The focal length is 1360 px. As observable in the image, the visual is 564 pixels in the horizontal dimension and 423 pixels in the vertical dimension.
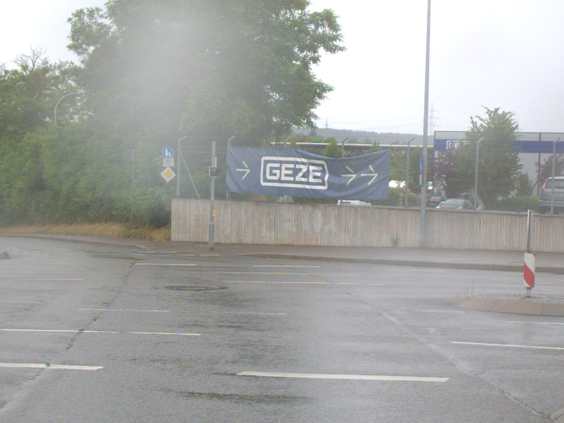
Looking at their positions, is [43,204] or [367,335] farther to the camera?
[43,204]

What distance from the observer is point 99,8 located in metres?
58.7

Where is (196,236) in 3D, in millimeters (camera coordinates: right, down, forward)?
(-2903, 861, 46703)

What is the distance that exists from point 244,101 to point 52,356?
3548 centimetres

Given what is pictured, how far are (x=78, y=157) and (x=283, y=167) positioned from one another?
3200 cm

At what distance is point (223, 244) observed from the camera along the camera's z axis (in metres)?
41.4

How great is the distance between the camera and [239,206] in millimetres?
45229

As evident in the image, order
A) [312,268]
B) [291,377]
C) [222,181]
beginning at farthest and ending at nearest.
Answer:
[222,181]
[312,268]
[291,377]

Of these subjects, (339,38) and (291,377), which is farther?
(339,38)

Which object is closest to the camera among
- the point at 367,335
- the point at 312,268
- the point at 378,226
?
the point at 367,335

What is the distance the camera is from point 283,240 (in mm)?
43803

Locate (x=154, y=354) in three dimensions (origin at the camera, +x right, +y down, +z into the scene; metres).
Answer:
(-1.27, 1.41, 13.55)

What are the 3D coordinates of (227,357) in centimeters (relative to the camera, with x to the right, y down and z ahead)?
(-53, 140, 1316)

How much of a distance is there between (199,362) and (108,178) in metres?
53.5

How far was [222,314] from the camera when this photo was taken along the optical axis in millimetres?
18089

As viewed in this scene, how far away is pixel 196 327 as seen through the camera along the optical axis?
1642cm

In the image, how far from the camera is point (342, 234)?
42025 millimetres

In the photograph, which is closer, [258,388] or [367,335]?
[258,388]

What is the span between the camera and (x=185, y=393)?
419 inches

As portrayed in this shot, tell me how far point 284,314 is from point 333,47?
33927 millimetres

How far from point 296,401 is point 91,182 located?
198 ft

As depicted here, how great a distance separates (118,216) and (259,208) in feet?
68.7

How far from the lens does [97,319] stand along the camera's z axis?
17265mm
